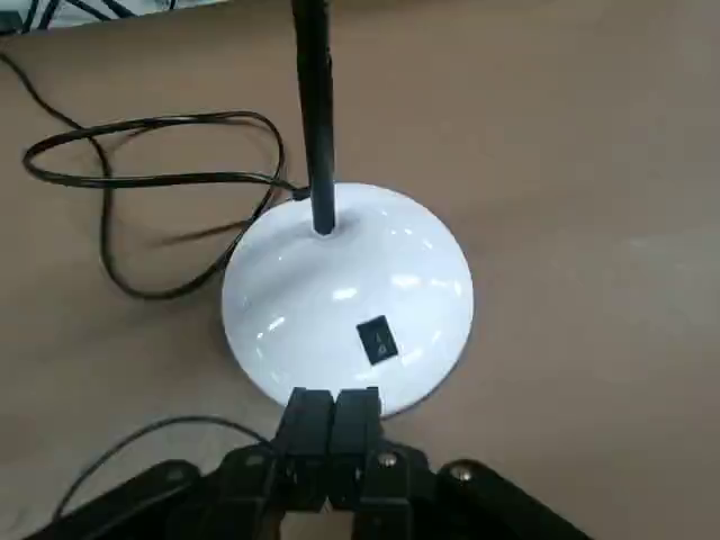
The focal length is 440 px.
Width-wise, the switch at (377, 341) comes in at 0.016 m.
